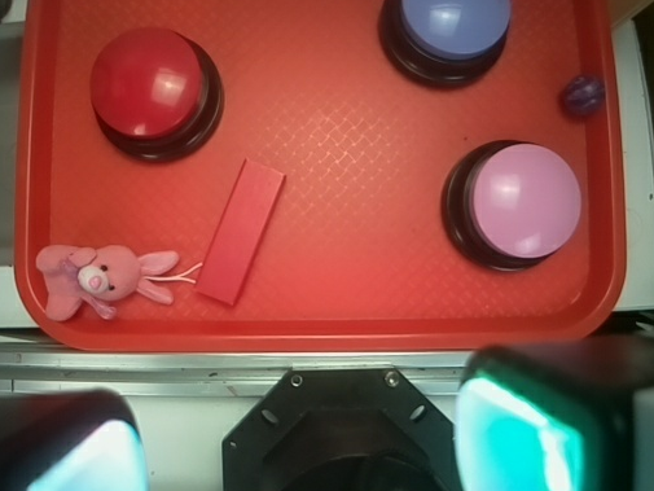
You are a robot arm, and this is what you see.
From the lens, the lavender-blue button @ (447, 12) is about 26.9cm away.
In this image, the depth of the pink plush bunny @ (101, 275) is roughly 24.5cm.
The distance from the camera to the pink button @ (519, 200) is 26.4cm.
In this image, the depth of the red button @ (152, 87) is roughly 25.1cm.
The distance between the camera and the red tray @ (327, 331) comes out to 27.7cm.
